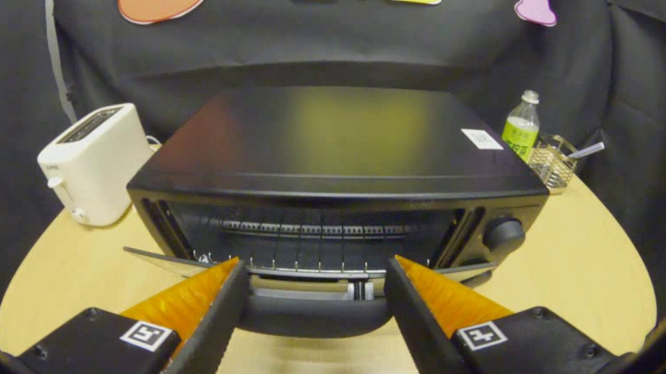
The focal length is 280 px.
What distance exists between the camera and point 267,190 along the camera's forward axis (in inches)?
6.36

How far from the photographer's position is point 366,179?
172 millimetres

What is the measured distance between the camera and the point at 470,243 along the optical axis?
20.1cm

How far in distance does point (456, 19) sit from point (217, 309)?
725 millimetres

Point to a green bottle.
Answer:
[521,128]

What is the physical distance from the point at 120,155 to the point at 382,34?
58.8 centimetres

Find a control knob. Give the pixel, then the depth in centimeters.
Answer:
[505,233], 17.7 centimeters

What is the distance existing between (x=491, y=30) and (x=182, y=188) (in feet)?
2.446

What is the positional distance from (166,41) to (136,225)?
48.0cm

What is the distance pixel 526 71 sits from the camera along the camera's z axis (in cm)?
56.5

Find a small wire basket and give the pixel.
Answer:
(553, 167)

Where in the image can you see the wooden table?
(580, 268)

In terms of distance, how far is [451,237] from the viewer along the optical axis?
0.206 m

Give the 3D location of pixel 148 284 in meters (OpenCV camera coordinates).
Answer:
(-0.232, 0.153, 0.278)

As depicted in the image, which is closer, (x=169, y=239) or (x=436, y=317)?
(x=436, y=317)

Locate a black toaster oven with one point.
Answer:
[338, 147]

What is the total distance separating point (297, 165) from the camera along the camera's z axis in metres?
0.181

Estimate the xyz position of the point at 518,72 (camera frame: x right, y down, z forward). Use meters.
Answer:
(0.515, -0.338, 0.568)

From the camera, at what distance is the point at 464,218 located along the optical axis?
0.612 feet

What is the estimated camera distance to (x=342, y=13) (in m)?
0.487

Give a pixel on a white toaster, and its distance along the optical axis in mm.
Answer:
[95, 164], 288 mm

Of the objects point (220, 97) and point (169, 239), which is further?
point (220, 97)

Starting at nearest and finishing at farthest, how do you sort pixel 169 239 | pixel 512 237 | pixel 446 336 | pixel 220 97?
pixel 446 336 < pixel 512 237 < pixel 169 239 < pixel 220 97
